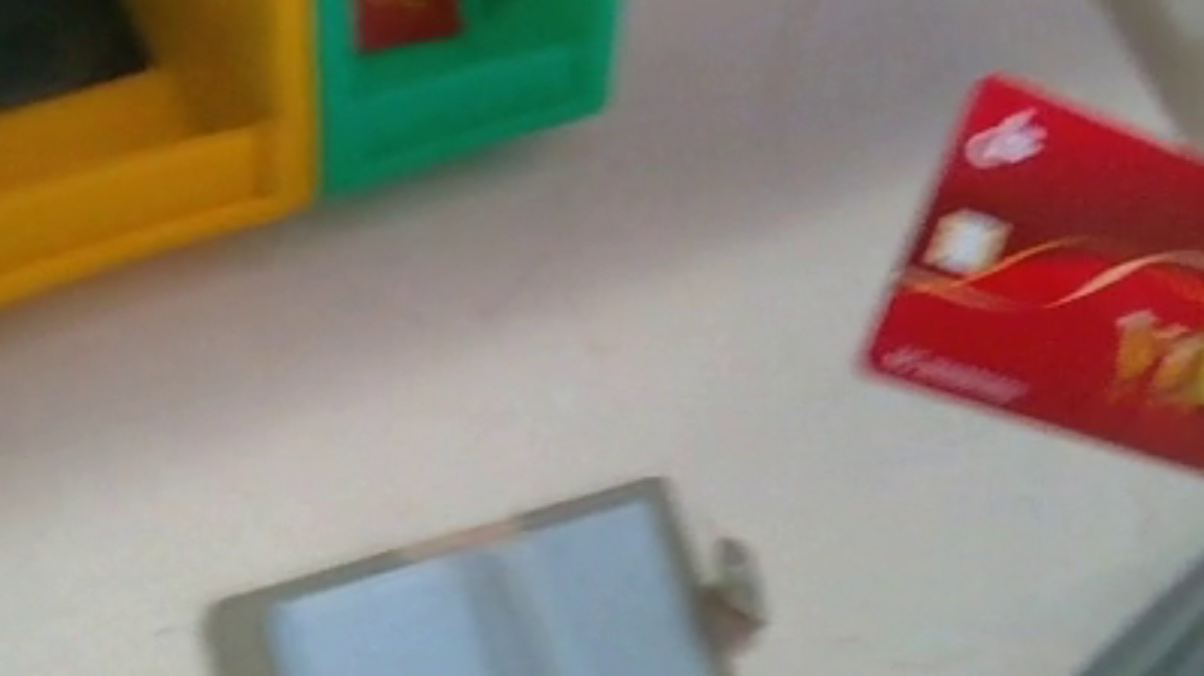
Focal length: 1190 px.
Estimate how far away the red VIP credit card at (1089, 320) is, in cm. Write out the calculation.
True size ≈ 5.2 cm
Endpoints: (1048, 420), (1163, 145)
Apparent size = √((1163 - 1048)² + (420 - 145)²) = 298 px
Depth = focal length × true size / apparent size = 1190 × 5.2 / 298 = 20.8 cm
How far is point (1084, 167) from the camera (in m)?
0.199
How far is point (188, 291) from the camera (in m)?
0.346
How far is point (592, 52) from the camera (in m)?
0.398
